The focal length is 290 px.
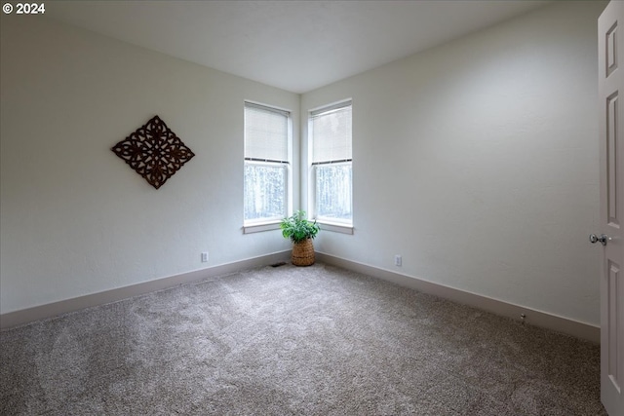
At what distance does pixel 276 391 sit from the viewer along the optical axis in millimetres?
1708

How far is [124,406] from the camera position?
1581mm

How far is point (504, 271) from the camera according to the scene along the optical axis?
2680 millimetres

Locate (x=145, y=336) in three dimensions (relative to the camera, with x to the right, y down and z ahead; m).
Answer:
(-1.35, 1.05, 2.33)

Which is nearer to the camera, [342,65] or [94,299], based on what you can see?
[94,299]

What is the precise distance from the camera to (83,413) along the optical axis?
153cm

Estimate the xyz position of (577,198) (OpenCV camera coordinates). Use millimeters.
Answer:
(2134, -78, 2293)

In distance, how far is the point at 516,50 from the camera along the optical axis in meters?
2.54

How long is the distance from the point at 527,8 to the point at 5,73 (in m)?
4.46

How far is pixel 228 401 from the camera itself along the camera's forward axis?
162 cm

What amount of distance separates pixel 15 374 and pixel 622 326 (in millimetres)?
3475

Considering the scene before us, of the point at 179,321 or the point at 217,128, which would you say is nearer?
the point at 179,321

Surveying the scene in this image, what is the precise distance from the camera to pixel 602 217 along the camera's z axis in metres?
1.58

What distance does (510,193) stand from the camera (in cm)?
263

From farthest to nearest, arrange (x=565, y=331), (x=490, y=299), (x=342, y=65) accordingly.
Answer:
1. (x=342, y=65)
2. (x=490, y=299)
3. (x=565, y=331)

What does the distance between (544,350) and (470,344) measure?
509 mm

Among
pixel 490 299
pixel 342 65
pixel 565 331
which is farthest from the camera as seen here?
pixel 342 65

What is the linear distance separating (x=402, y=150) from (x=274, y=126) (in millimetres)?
2048

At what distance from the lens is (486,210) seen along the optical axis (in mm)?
2785

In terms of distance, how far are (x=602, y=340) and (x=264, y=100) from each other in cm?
420

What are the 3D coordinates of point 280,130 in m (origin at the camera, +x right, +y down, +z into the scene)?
(-0.50, -1.24, 4.53)

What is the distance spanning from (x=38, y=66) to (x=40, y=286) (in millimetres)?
1993

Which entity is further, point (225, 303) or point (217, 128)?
point (217, 128)
